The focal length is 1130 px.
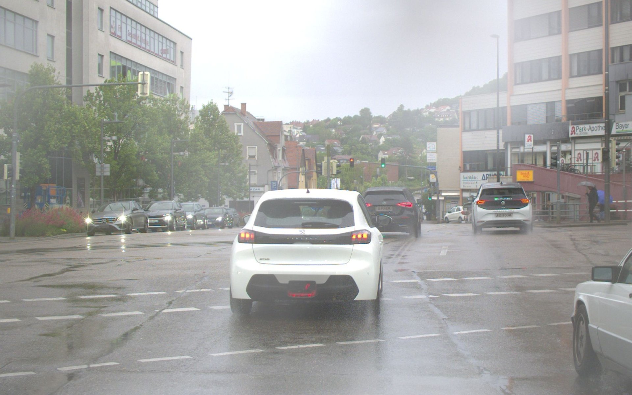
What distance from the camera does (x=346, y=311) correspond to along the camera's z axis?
11819 mm

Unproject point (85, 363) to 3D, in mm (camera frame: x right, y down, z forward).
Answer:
(-1926, 1426, 9506)

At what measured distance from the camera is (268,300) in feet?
38.6

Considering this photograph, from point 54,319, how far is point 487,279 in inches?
313

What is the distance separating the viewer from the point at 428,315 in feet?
42.4

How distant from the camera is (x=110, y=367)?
30.3ft

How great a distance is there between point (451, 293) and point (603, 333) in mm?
7654

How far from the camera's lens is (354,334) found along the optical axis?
1165 centimetres

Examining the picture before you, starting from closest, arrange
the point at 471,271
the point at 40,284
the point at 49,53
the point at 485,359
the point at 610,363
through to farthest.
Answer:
the point at 610,363 < the point at 485,359 < the point at 40,284 < the point at 471,271 < the point at 49,53

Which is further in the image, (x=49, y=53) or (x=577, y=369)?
(x=49, y=53)

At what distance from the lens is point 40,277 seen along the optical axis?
18.3 m

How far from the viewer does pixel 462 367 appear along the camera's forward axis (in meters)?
9.51

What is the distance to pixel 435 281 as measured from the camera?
17.4 meters

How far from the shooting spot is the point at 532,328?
40.1 ft

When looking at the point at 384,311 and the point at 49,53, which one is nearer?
the point at 384,311

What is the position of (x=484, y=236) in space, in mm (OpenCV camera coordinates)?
(4677, 1166, 30994)

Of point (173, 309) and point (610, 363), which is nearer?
point (610, 363)

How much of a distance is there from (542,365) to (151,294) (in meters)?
7.05

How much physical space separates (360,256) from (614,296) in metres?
4.01

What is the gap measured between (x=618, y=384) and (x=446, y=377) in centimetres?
139

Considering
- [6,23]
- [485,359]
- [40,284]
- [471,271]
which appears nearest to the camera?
[485,359]

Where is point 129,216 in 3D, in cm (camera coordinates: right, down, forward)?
(-768, 94, 4700)

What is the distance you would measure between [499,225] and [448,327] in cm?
2158
